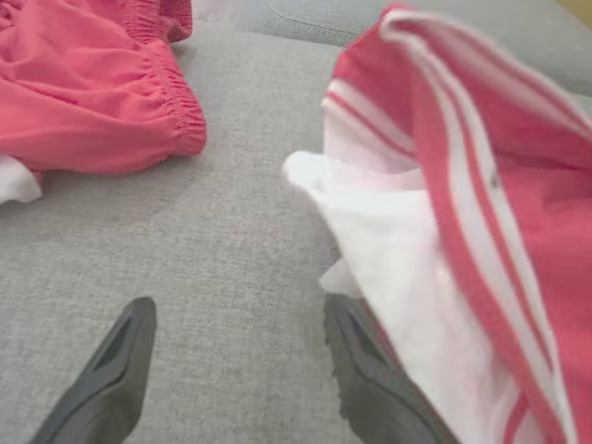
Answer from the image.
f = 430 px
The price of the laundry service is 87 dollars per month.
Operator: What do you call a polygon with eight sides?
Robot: A polygon with eight sides is called an octagon.
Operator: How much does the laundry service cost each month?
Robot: The laundry service costs 87 dollars per month.
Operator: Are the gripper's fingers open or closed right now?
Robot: They are open.
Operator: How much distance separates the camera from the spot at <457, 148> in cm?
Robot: 15.2 cm
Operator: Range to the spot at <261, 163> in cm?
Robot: 22.1 cm
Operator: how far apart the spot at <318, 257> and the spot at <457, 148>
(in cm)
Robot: 6.5 cm
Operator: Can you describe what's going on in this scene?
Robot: A gripper with two dark fingers points toward a grey fabric surface. Red cloth with gathered edging lies at the upper left, and red and white cloth with striped trim is bunched up on the right.
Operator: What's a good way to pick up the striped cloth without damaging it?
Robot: Pinch a fold gently and lift slowly.
